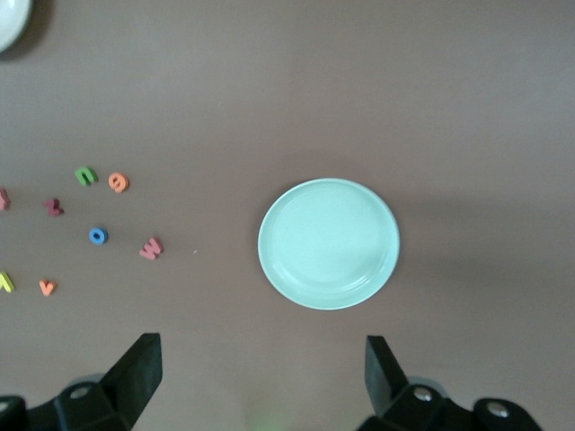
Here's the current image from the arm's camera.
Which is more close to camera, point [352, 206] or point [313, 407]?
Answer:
Closer: point [352, 206]
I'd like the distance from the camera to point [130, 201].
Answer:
Looks like 52.3 cm.
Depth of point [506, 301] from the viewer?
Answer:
Estimated at 51.9 cm.
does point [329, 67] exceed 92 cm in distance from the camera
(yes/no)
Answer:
No.
